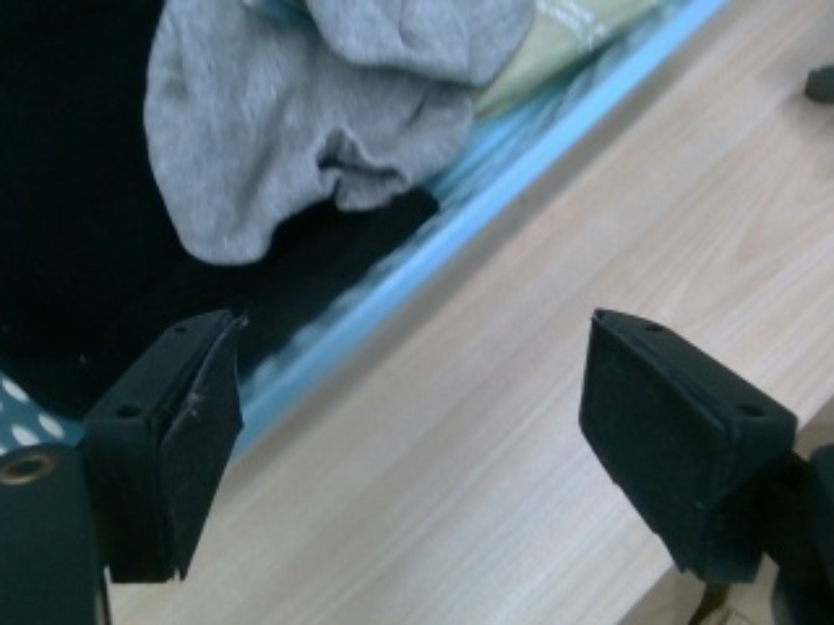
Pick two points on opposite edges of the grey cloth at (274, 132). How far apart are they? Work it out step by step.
True size: about 10.8 cm
Endpoints: (147, 132), (467, 132)
Size in the image = 467 - 147 = 320 px
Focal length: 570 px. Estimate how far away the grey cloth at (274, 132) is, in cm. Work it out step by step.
Depth = focal length * true size / size in the image = 570 * 10.8 / 320 = 19.2 cm
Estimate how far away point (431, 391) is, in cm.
21.2
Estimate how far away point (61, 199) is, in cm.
18.0
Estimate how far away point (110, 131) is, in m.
0.184
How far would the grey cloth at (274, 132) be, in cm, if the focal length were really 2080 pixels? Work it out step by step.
Depth = focal length * true size / size in the image = 2080 * 10.8 / 320 = 70.2 cm
